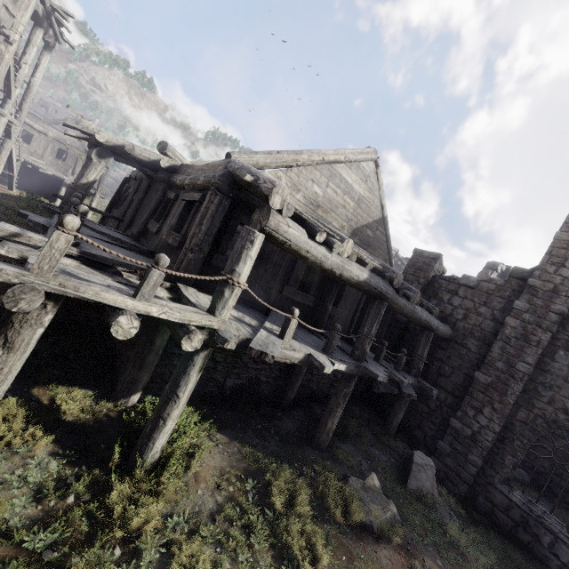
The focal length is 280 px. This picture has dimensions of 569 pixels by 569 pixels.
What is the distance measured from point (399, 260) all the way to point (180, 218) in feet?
88.9

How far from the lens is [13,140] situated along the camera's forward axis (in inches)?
664

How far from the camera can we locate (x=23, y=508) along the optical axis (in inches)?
147

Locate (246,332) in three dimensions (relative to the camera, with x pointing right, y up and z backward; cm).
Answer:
(-71, -92, -538)

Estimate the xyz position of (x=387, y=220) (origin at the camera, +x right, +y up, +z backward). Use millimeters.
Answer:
(3866, 2393, -10711)

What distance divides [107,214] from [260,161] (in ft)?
29.6

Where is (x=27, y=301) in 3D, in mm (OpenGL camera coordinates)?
(-2744, -185, -3033)

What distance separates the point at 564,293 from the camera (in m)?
9.83

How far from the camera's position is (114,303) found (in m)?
3.63

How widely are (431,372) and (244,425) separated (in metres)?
7.97

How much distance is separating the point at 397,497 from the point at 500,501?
5298mm

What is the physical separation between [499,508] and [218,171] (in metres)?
13.6

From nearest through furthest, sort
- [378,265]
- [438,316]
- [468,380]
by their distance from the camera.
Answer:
[378,265] < [468,380] < [438,316]

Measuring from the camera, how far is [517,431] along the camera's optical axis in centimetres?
965

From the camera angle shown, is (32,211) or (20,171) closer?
(32,211)

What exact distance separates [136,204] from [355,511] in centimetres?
1248

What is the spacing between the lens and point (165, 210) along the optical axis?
31.6 ft

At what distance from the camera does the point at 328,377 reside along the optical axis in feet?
36.6

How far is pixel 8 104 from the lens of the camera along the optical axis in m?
14.7

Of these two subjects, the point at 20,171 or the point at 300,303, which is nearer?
the point at 300,303

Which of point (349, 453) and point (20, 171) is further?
point (20, 171)

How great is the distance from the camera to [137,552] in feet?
12.4

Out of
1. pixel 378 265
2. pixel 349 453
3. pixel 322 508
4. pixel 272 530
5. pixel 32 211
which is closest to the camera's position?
pixel 272 530
